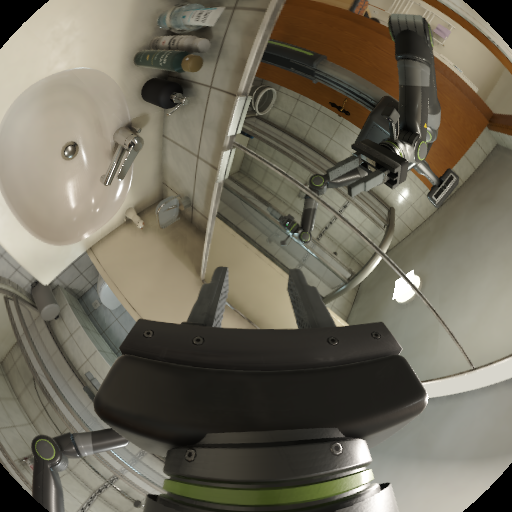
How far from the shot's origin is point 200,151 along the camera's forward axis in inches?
18.17

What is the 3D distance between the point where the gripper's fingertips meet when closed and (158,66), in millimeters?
442

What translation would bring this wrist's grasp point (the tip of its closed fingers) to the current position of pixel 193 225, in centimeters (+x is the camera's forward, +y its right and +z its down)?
(54.3, -23.4, -13.2)

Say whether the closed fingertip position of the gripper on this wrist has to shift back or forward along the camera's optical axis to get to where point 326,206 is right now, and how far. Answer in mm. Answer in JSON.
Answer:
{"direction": "forward", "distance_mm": 56}

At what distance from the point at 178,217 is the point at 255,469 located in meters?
0.77

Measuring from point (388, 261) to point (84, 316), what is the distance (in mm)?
2181

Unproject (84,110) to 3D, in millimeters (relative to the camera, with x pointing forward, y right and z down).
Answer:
(275, -449, -381)

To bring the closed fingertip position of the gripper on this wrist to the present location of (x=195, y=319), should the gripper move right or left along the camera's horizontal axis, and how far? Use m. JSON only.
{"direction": "left", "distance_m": 0.033}

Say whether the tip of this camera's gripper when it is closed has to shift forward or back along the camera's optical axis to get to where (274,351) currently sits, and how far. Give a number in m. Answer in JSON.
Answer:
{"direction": "back", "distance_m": 0.100}

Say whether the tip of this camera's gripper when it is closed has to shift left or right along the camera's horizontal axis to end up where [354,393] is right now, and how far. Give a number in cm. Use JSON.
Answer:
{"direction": "right", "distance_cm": 2.7}

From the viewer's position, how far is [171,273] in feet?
1.93

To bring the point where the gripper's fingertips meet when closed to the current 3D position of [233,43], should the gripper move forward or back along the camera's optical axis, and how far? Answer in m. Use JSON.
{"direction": "forward", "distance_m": 0.060}

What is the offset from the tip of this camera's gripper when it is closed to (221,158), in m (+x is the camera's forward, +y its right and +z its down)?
(0.083, -0.049, -0.152)

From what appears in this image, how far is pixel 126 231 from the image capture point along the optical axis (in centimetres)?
60.5

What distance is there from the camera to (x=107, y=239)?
1.852 ft

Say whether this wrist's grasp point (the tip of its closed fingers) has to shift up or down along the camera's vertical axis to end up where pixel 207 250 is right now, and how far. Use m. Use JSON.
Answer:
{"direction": "up", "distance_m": 0.032}

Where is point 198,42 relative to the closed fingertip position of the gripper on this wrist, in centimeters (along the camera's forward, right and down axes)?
(3.4, -10.7, -40.7)

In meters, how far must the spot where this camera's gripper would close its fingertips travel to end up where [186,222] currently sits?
0.62

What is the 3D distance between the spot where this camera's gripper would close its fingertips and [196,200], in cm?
52.2

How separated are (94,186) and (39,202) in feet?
0.67
